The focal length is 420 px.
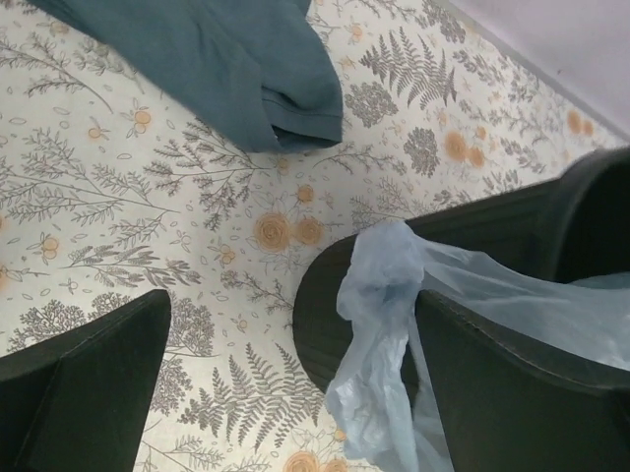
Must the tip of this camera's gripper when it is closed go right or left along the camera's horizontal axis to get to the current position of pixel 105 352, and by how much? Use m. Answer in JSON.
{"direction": "left", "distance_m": 0.042}

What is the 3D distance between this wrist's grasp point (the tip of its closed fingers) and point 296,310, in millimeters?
270

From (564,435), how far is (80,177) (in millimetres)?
363

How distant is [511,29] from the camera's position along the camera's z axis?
2.030 ft

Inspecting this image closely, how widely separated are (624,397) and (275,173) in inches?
15.20

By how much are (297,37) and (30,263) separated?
1.027 ft

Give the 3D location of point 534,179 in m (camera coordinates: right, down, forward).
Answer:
(0.326, -0.084, 0.638)

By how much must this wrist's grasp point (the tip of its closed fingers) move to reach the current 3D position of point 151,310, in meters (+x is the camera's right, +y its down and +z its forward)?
(-0.043, 0.002, -0.022)

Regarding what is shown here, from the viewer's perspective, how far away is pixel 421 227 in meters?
0.308

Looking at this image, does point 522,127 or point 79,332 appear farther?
point 522,127

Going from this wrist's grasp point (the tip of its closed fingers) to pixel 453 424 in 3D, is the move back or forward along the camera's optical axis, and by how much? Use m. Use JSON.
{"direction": "back", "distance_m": 0.033}

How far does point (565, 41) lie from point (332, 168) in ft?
1.428

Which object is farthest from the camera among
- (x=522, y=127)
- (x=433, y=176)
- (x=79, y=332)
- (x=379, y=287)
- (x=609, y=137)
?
(x=609, y=137)

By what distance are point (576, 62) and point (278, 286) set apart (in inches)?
23.29

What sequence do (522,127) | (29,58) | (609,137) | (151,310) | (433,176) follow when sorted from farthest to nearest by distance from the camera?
(609,137) > (522,127) > (433,176) > (29,58) > (151,310)

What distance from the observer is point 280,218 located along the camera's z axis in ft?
1.386

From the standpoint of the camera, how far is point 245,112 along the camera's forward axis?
38.6 centimetres

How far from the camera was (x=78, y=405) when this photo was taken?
8.5 centimetres

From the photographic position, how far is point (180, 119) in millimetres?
381

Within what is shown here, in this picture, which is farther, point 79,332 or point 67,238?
point 67,238

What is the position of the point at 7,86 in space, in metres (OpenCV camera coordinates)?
(-0.238, -0.116, 0.317)

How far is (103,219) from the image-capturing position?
342 mm

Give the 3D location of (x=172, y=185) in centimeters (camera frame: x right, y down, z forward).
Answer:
(-12.7, -4.5, 37.3)

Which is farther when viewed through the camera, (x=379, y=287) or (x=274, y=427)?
(x=274, y=427)

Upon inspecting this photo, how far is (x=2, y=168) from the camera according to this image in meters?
0.311

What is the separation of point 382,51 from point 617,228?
1.073 feet

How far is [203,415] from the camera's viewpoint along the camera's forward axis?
36.8 cm
